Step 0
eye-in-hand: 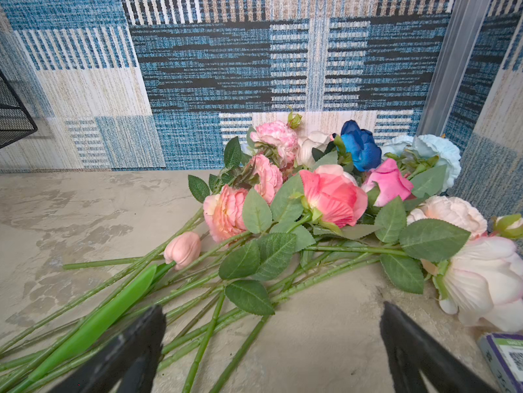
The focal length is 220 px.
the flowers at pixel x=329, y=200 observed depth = 22 centimetres
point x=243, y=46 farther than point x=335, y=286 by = 16 centimetres
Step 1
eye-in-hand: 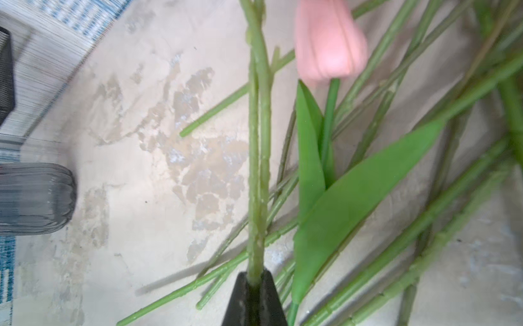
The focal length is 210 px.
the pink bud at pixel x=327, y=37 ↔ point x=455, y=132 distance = 8 centimetres
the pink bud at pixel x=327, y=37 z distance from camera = 10 centimetres
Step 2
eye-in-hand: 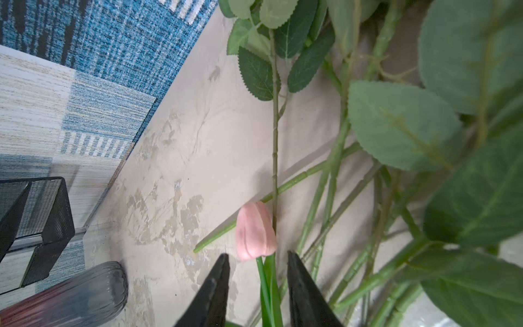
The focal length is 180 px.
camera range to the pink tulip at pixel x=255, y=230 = 14 centimetres
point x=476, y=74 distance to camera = 7 centimetres
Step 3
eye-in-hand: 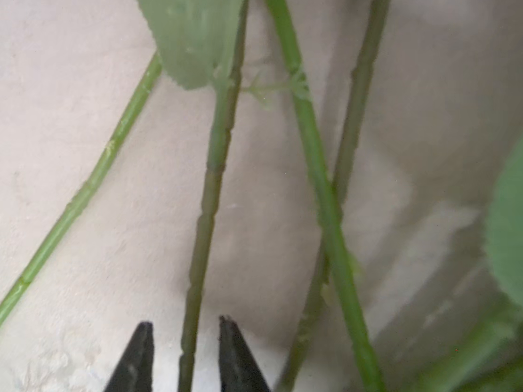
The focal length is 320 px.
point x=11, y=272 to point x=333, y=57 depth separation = 2 centimetres
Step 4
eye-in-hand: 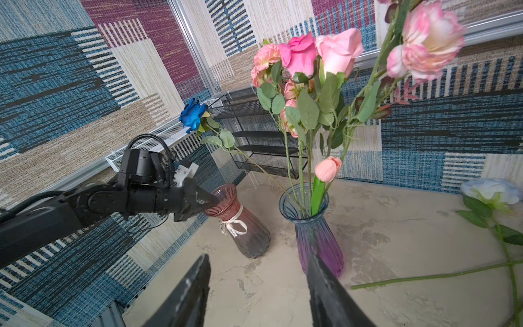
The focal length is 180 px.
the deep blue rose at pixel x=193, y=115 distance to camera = 38 centimetres
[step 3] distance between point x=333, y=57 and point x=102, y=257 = 10 centimetres
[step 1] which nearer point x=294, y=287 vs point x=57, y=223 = point x=294, y=287
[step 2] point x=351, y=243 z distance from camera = 14 centimetres
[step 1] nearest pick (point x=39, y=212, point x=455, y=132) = point x=455, y=132
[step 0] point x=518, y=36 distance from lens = 27 centimetres
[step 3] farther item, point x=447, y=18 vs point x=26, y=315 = point x=26, y=315
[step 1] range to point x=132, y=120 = 27 centimetres
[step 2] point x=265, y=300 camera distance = 14 centimetres
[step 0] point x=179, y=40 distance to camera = 40 centimetres
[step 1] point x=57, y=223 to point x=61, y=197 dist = 4 centimetres
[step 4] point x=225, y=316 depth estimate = 46 centimetres
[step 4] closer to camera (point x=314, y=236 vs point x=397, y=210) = point x=314, y=236
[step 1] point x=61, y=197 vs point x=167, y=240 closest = point x=167, y=240
